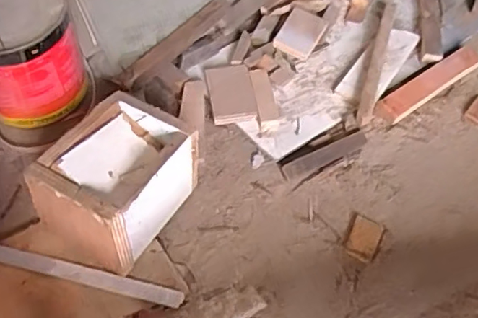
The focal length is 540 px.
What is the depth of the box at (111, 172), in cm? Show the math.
Edges: (171, 115), (69, 246)
Real span ≈ 19.5 cm
Span in the image = √((171 - 69)² + (246 - 115)²) = 166 px
Depth = focal length · real span / span in the image = 540 · 19.5 / 166 = 63.4 cm
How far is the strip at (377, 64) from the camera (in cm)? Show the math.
Edges: (388, 1), (361, 128)
Real span ≈ 19.3 cm
Span in the image = √((388 - 361)² + (128 - 1)²) = 130 px
Depth = focal length · real span / span in the image = 540 · 19.3 / 130 = 80.2 cm
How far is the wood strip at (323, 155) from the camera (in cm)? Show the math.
Edges: (282, 175), (366, 135)
Real span ≈ 12.0 cm
Span in the image = √((366 - 282)² + (175 - 135)²) = 93 px
Depth = focal length · real span / span in the image = 540 · 12.0 / 93 = 69.7 cm
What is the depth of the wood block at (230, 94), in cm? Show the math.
Edges: (223, 65), (236, 123)
Real span ≈ 8.5 cm
Span in the image = √((236 - 223)² + (123 - 65)²) = 59 px
Depth = focal length · real span / span in the image = 540 · 8.5 / 59 = 77.8 cm
